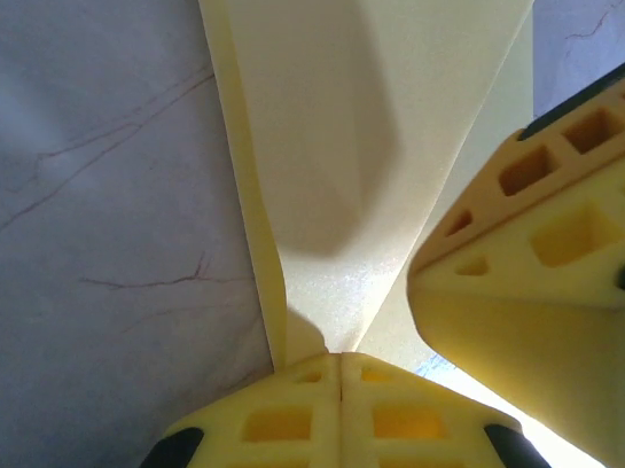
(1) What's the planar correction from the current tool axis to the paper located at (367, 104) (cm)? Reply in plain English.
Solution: The in-plane displacement from the gripper axis to the paper located at (367, 104) amounts to 0.5 cm right and 5.2 cm up.
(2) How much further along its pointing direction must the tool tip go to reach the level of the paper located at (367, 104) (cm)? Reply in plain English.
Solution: Along the tool axis, the paper located at (367, 104) sits beyond the tool tip by 2.0 cm.
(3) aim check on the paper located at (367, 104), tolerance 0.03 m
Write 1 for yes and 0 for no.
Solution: 0
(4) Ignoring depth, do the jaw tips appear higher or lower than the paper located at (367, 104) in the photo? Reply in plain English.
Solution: In the photo, the jaw tips appear lower than the paper located at (367, 104).
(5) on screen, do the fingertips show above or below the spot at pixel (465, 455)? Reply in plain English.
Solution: The fingertips appear above the spot at pixel (465, 455) in the picture.
